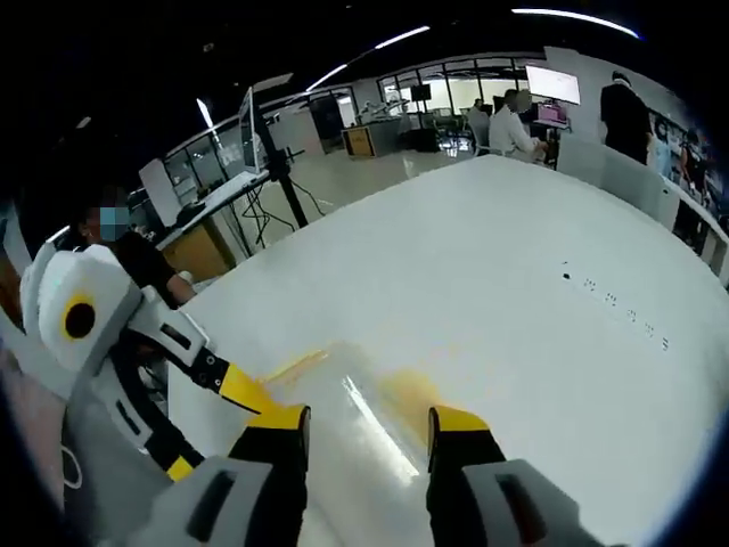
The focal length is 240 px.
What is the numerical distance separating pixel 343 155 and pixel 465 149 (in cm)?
266.5

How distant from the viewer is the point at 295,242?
1.632 feet

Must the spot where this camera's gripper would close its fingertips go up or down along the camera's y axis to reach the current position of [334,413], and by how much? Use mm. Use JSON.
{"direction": "down", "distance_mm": 63}

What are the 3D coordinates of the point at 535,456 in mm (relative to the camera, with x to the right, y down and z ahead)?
(143, 140, 127)

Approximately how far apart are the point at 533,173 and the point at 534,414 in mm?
716

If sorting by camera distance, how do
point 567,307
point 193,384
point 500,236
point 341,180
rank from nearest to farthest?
point 567,307 → point 193,384 → point 500,236 → point 341,180

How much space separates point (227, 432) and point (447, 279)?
1.101 ft

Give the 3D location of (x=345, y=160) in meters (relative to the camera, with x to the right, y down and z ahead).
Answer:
(-0.419, -2.603, 4.252)

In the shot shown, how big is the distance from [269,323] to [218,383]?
0.748 feet

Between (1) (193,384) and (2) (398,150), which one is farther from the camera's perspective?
(2) (398,150)

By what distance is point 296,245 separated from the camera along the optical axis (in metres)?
0.484

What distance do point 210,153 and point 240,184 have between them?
5221mm

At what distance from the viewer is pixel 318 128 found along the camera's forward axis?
4632 mm

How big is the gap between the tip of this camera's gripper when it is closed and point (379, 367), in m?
0.111

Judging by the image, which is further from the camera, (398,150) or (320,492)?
(398,150)

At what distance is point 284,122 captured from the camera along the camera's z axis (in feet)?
14.178

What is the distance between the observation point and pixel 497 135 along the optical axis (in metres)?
1.328

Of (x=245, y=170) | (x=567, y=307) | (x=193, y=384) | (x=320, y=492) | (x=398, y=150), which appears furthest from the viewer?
(x=398, y=150)

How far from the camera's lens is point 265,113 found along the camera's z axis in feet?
13.069

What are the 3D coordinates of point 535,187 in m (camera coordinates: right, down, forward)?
(0.442, -0.270, 0.467)

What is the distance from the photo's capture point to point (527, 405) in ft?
0.538

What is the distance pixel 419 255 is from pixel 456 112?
5205 millimetres

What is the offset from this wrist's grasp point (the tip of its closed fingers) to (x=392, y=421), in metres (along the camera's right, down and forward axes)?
(0.012, 0.062, 0.064)

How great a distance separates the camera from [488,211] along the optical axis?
1.364ft

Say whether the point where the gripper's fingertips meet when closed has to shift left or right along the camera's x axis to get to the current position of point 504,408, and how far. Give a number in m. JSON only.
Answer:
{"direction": "right", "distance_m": 0.112}

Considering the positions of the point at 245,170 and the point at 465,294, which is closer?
the point at 465,294

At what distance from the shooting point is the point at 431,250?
0.361 meters
